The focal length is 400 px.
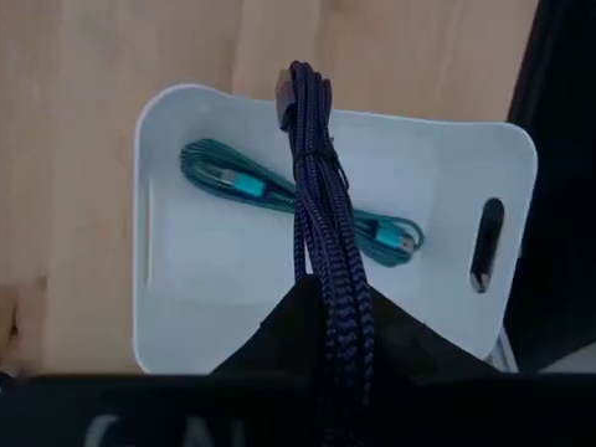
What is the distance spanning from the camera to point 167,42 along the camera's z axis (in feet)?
0.76

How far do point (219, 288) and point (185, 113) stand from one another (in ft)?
0.38

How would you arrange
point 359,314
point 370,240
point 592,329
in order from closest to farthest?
point 359,314
point 370,240
point 592,329

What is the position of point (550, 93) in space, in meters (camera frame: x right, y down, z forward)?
(0.189, -0.097, 0.300)

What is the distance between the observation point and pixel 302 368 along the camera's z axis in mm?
60

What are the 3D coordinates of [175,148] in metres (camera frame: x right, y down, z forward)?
(-0.074, -0.046, 0.244)

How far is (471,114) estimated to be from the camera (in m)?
0.29

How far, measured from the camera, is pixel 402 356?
0.06m

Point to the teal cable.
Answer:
(268, 196)

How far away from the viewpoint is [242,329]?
0.25 meters

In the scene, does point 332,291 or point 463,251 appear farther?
point 463,251

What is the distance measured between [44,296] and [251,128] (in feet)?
0.54

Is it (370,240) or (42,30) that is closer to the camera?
(42,30)

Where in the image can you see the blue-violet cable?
[324,268]

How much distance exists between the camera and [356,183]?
27.5 centimetres

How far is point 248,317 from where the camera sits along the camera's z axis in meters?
0.27

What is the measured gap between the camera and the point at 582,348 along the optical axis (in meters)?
0.37

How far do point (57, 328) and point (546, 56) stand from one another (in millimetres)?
386

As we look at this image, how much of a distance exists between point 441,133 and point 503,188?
5.0cm
